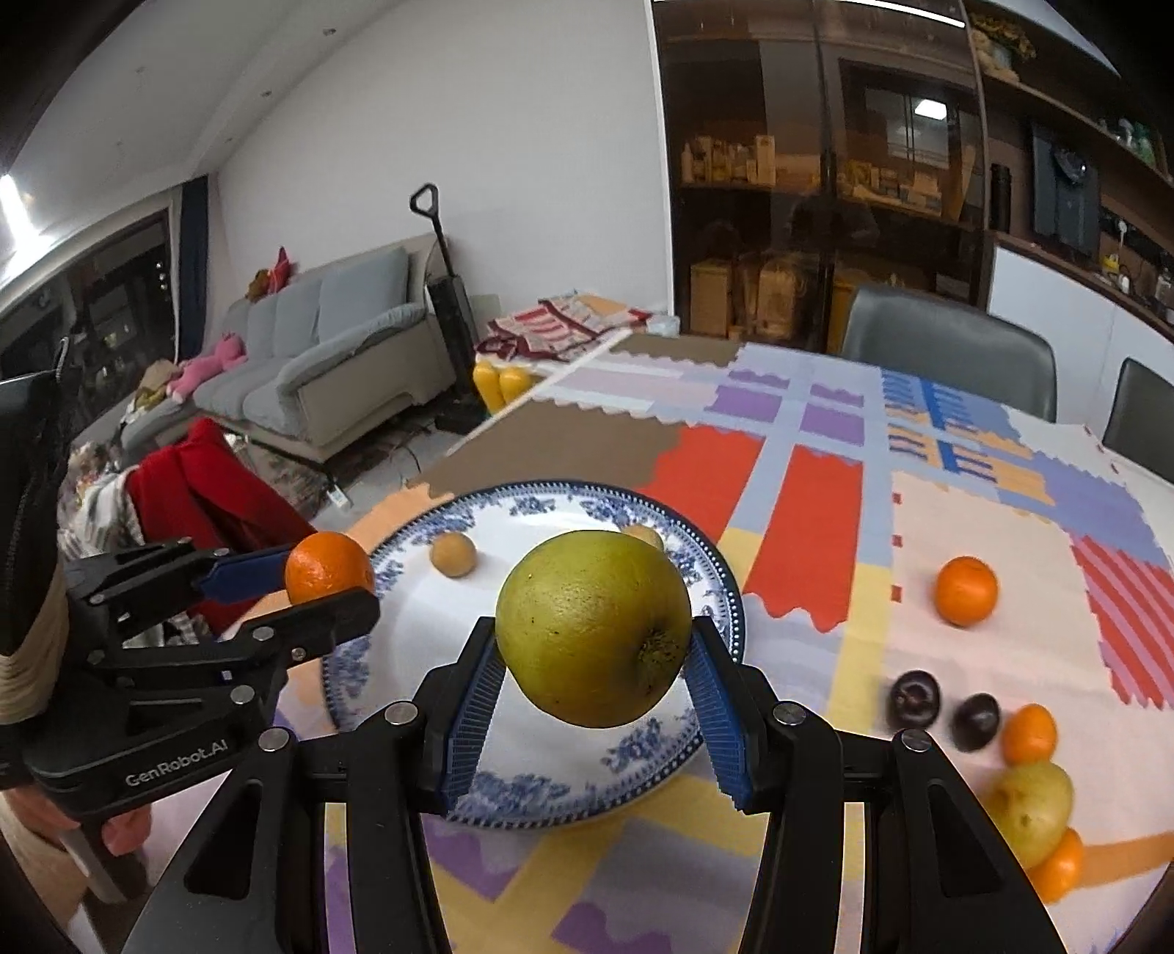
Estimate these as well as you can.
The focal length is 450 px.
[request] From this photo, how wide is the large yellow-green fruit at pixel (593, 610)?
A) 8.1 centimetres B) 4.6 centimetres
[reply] B
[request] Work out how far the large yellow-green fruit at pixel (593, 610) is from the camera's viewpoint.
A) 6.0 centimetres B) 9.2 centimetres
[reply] B
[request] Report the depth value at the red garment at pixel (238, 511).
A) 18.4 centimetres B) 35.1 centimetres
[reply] B
